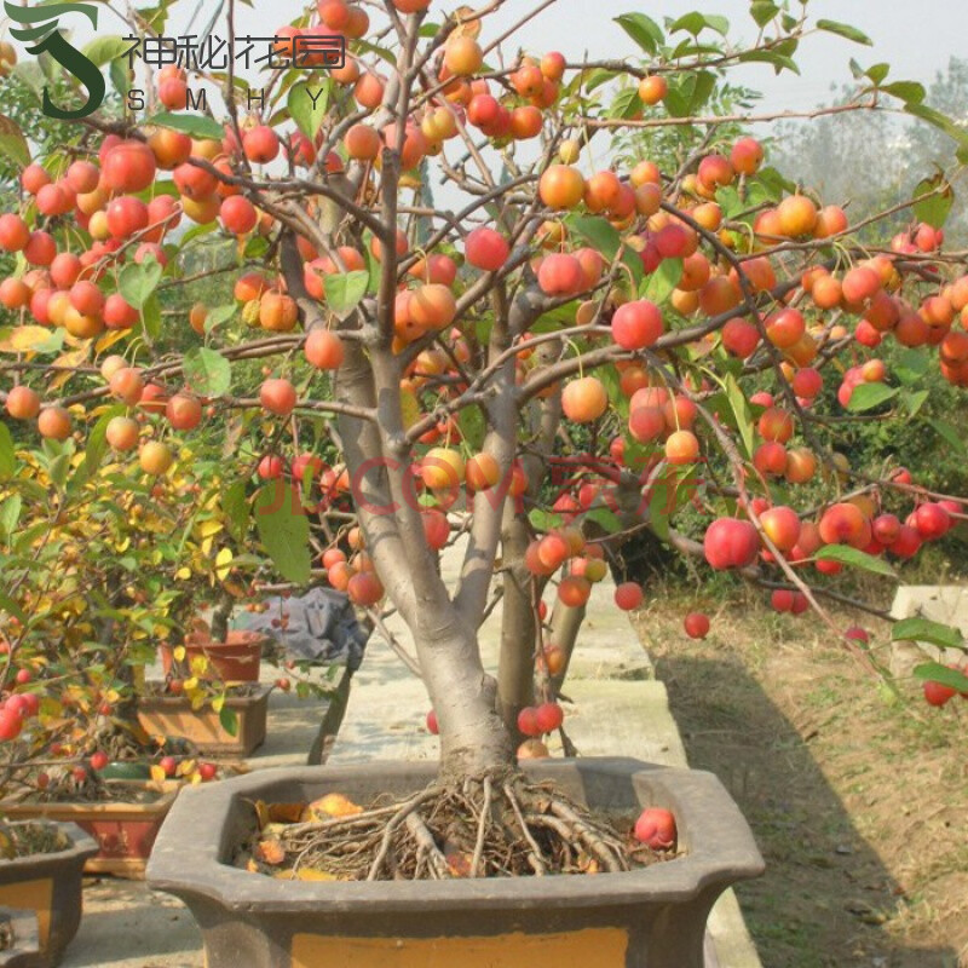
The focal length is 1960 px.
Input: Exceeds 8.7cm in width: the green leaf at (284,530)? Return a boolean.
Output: False
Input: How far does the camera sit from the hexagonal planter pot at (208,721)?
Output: About 333.7cm.
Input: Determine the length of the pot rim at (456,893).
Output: Somewhere around 38.6cm.
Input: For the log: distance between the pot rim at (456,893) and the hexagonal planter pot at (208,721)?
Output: My estimate is 219.1cm.
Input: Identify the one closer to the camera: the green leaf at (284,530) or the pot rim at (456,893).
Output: The pot rim is closer to the camera.
